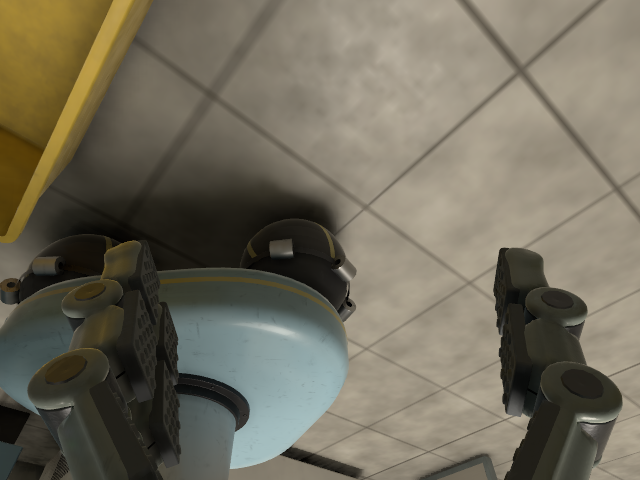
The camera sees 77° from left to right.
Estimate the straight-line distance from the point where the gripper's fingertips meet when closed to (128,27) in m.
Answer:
0.435

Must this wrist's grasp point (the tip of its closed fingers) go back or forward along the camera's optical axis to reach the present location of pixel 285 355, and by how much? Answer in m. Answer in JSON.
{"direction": "forward", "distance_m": 0.380}

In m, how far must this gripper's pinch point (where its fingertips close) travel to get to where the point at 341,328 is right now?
0.440

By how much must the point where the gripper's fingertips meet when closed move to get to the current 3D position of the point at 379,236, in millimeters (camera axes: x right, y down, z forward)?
(106, -21, 592)

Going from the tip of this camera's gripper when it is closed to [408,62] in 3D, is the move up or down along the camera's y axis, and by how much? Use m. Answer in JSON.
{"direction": "up", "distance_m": 0.252}

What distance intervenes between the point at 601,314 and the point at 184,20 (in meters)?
0.996

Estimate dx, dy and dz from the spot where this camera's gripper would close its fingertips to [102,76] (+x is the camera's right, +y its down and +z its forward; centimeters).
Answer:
(-25.2, -20.2, 31.6)

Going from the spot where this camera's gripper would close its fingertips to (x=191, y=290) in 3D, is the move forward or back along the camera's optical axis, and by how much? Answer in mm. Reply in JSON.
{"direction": "forward", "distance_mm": 351}

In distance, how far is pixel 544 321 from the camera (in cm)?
10.6

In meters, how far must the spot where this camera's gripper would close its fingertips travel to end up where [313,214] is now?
0.559

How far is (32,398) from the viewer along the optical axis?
7.8 cm

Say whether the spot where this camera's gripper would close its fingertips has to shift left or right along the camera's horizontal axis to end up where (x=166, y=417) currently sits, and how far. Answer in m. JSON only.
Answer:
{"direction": "left", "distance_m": 0.043}

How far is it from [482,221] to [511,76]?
255mm

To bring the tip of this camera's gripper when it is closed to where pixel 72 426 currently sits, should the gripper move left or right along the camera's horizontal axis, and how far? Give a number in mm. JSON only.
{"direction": "left", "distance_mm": 49}

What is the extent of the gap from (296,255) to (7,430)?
1075 mm

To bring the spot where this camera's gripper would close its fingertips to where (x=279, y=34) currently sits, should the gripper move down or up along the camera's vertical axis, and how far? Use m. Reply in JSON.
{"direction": "up", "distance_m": 0.276}

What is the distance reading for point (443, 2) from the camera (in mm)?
492

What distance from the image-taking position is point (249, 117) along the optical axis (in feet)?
1.913

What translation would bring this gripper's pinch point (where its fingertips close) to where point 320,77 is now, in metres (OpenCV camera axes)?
(-0.002, -0.236, 0.403)

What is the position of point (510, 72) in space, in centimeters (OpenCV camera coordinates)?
(26.0, -22.8, 54.9)
